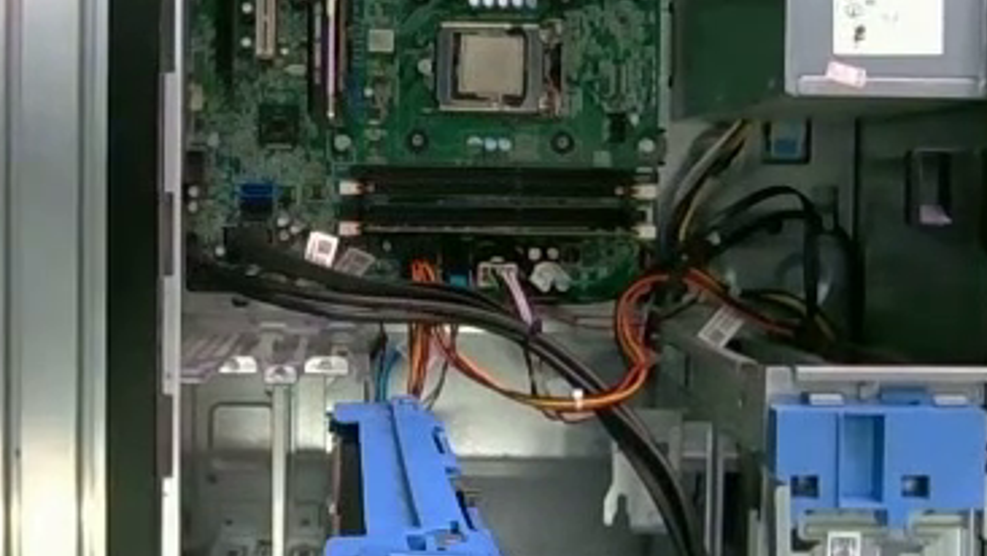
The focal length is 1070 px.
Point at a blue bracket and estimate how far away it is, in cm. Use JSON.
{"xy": [902, 454], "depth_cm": 39.9}
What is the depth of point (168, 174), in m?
0.400
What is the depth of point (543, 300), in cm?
54.0
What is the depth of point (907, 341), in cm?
49.5
